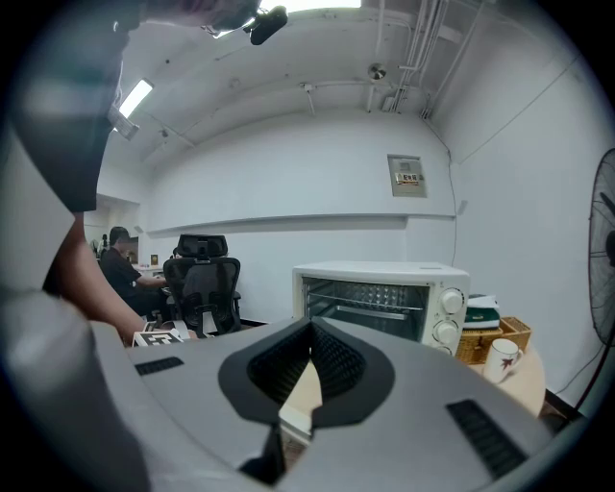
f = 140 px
camera to point (x=255, y=206) distance pls
Report lengths in m.
I'd say 1.76 m.
What depth would a depth sensor at the camera report for the oven at (x=381, y=298) in m?
Close to 0.52 m.
Estimate the camera's range to point (x=182, y=216). Report lengths in m.
Roughly 2.00 m from the viewpoint.
Depth estimate for point (x=203, y=140), please. Report lengths in m.
Point (x=203, y=140) sits about 1.99 m away.
What's the z-distance of point (x=360, y=158) from the camera in m?
I'd estimate 1.56 m.
How far away does point (x=395, y=195) sit from the point where this was shot in m?
1.50 m, roughly.
Along the viewing direction, how far away is point (x=348, y=271) in m?
Roughly 0.33 m from the viewpoint.
